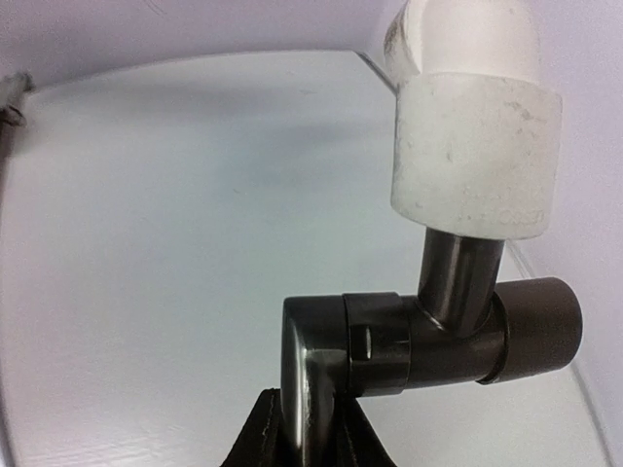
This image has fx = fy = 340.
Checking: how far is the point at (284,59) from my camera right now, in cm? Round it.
59
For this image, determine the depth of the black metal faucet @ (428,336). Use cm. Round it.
7
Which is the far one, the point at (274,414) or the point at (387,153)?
point at (387,153)
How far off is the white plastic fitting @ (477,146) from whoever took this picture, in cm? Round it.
6
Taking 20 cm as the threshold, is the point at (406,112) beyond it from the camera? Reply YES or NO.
NO
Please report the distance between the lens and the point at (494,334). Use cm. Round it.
7
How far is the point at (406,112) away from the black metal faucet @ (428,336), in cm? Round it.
5
